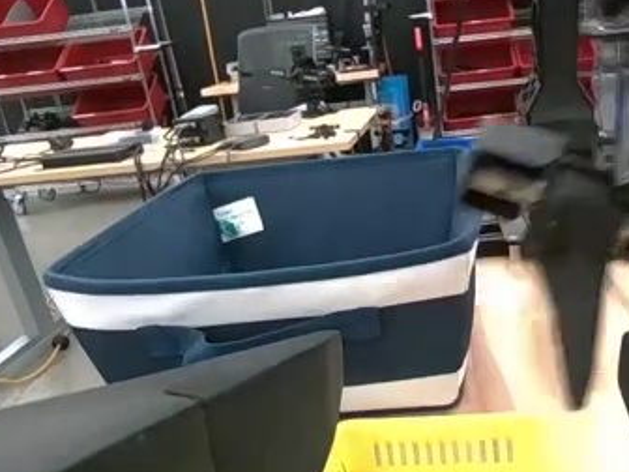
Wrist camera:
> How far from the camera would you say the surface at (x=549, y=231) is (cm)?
approximately 23.0 cm
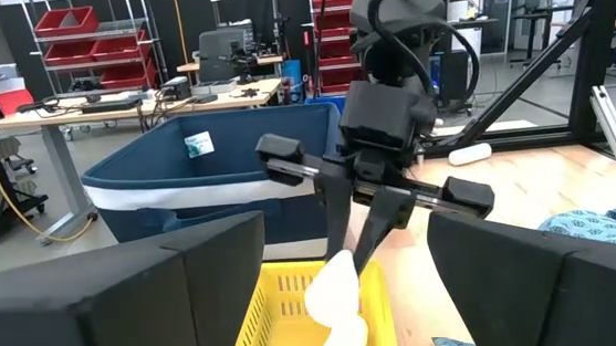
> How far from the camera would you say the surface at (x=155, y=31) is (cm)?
approximately 410.1 cm
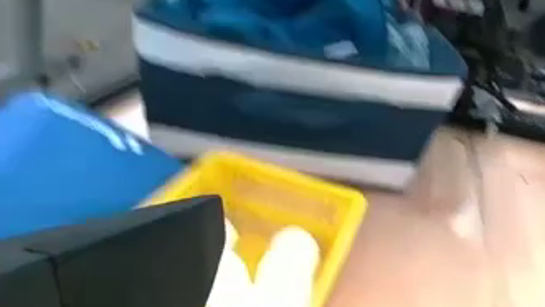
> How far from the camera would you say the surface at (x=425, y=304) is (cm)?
approximately 36.4 cm
